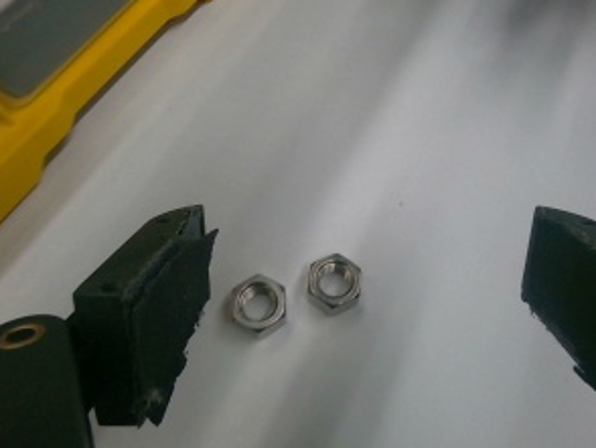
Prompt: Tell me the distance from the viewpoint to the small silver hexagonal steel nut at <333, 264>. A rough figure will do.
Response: The camera is 18 centimeters from the small silver hexagonal steel nut at <333, 264>.

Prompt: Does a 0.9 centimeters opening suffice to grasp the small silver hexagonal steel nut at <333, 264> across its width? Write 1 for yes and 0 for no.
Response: 0

